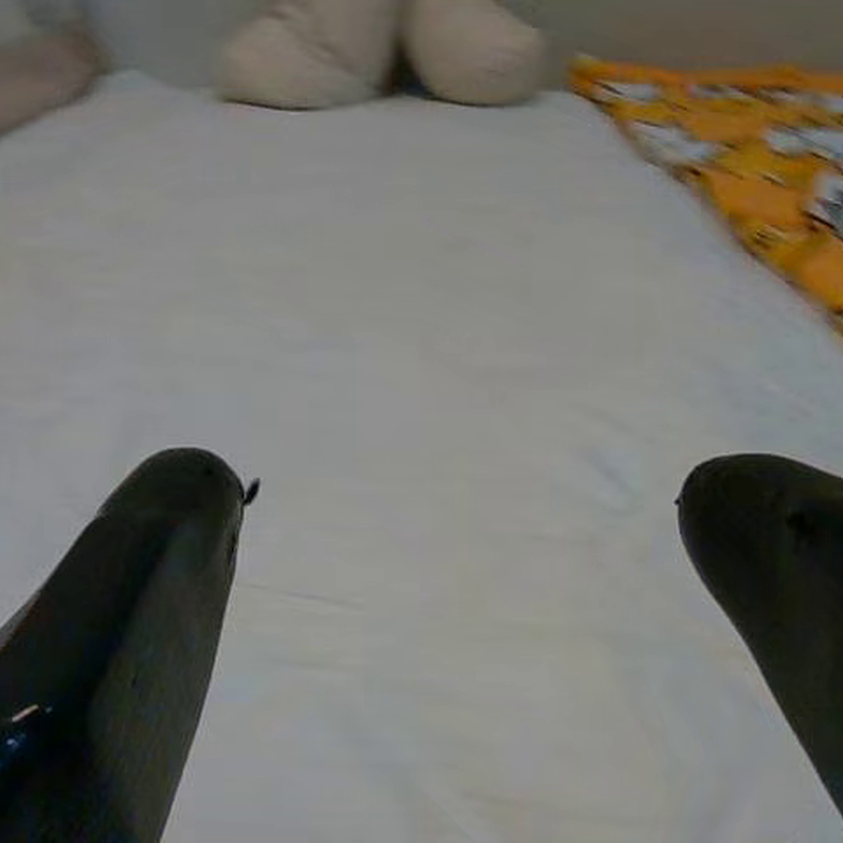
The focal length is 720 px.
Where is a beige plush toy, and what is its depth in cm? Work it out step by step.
Location: (317, 53)
Edges: (222, 54), (543, 54)
Span in the image = 543 - 222 = 321 px
True span: about 46.7 cm
Distance = focal length * true span / span in the image = 720 * 46.7 / 321 = 104.7 cm
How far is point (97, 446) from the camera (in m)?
0.373
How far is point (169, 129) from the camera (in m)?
0.915
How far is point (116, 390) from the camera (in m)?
0.418
